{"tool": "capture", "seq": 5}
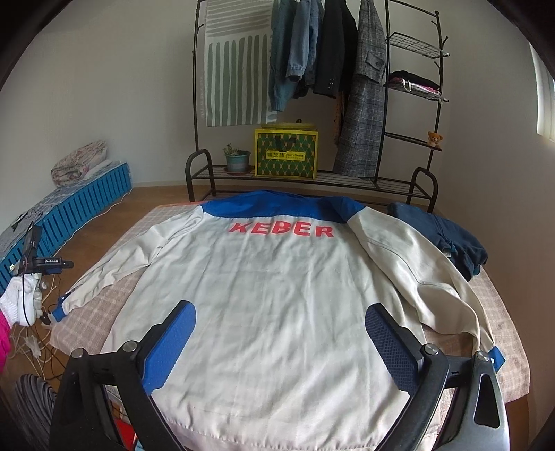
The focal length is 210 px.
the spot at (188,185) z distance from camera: 47 inches
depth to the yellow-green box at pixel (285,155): 42 inches
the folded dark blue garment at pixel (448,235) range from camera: 18 inches
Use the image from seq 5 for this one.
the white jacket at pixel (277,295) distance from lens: 15 inches
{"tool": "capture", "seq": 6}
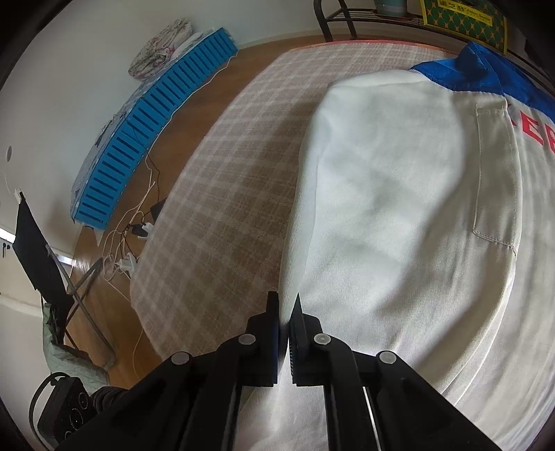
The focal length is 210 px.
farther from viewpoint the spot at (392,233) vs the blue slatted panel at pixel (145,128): the blue slatted panel at pixel (145,128)
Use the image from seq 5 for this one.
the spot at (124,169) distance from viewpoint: 66 inches
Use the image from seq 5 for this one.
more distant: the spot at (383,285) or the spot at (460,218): the spot at (460,218)
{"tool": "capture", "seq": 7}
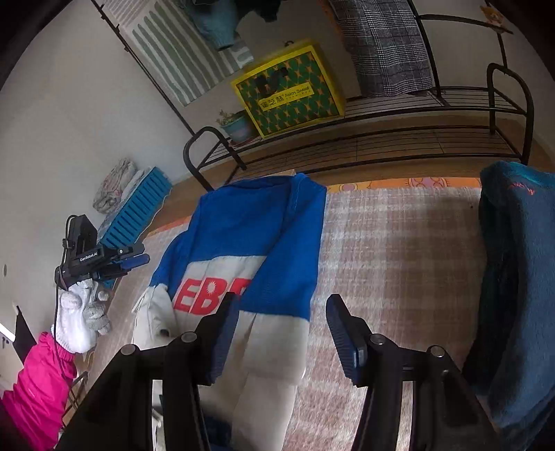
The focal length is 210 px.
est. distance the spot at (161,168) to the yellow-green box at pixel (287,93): 69 inches
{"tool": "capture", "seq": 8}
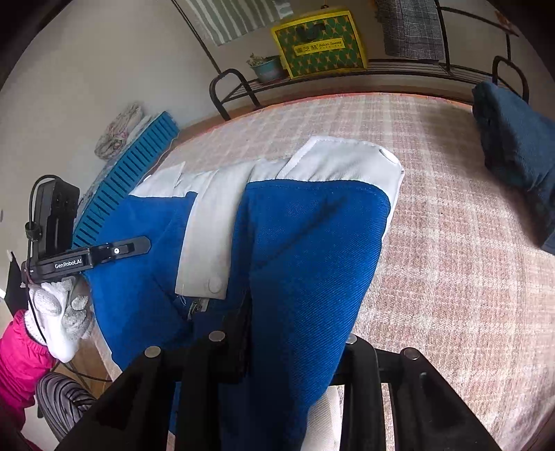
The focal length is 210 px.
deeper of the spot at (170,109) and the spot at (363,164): the spot at (170,109)
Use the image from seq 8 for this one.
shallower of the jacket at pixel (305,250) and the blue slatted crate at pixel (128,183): the jacket
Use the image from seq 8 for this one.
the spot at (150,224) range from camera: 8 inches
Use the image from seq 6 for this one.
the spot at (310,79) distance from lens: 10 inches
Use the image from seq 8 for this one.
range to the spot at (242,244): 6 inches
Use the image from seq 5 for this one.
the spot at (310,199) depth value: 27 inches
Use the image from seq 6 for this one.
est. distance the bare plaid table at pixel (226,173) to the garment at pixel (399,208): 8 inches
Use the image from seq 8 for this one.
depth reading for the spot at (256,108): 47 inches
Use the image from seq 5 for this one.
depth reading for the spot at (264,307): 14 inches
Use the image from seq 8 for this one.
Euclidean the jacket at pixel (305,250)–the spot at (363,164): 4 inches
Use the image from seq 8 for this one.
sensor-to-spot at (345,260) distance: 4 inches
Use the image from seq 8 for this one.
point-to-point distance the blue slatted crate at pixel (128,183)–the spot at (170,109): 33 inches
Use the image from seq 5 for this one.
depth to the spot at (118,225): 49 inches
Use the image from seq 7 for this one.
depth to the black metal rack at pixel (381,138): 32 inches
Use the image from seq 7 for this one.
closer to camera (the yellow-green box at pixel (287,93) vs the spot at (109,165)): the yellow-green box at pixel (287,93)
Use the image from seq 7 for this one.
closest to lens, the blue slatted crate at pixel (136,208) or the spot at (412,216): the spot at (412,216)
